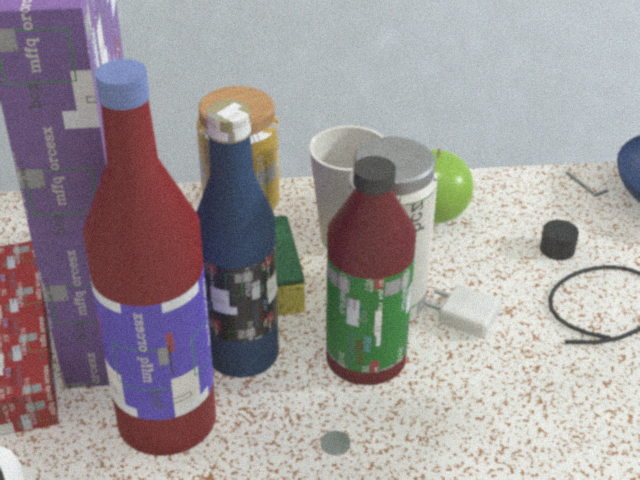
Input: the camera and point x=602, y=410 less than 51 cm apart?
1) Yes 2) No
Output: 2)
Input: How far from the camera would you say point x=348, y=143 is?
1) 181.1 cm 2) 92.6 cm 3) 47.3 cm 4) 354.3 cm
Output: 2)
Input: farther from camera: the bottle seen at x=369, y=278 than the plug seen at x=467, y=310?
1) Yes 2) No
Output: 2)
